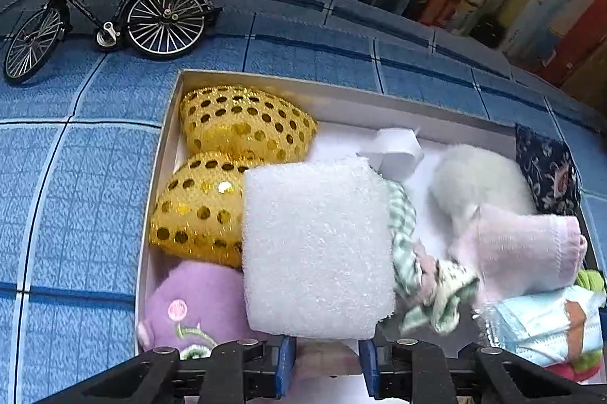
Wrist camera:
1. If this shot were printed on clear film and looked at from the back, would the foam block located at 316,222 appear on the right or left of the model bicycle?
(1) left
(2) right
(1)
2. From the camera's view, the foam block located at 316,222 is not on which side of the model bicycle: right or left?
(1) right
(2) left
(2)
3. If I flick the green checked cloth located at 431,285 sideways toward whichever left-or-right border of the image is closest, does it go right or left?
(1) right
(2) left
(1)
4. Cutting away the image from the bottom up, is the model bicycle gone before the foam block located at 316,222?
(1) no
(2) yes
(1)
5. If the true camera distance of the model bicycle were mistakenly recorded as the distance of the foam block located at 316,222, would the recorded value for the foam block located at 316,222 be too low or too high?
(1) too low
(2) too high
(2)
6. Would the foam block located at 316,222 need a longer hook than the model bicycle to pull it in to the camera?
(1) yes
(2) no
(2)
